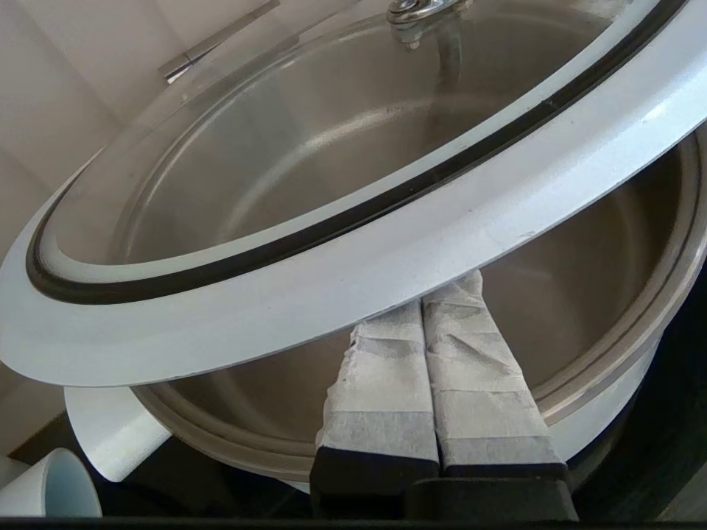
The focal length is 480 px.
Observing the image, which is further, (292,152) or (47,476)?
(292,152)

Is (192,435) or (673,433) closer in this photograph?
(192,435)

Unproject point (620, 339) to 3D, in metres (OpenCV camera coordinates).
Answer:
(0.091, 0.025, 0.158)

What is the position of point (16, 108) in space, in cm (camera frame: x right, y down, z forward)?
(-24.2, -11.2, 35.6)

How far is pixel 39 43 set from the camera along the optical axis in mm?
342

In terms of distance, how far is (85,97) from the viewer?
377mm

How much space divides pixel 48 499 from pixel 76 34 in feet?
0.999

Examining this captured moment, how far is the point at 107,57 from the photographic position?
1.215 feet

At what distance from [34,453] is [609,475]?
1.263 feet

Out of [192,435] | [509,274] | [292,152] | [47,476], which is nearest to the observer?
[192,435]

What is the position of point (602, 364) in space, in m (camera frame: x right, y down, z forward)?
(0.083, 0.033, 0.155)

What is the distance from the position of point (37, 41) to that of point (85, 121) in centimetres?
6.1

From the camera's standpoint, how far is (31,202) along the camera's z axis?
395mm

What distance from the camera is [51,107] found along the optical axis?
1.207 ft

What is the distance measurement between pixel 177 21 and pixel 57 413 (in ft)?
1.045

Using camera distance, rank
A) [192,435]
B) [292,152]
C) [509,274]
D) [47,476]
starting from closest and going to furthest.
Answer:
[192,435]
[47,476]
[509,274]
[292,152]

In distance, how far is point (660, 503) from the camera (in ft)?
0.771

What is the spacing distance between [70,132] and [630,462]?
17.54 inches

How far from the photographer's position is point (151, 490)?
1.034 feet

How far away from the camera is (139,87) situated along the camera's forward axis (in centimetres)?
39.5

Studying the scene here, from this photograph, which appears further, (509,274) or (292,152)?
(292,152)

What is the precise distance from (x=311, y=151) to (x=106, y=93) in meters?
0.169

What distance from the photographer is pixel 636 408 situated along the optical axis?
26.2 centimetres
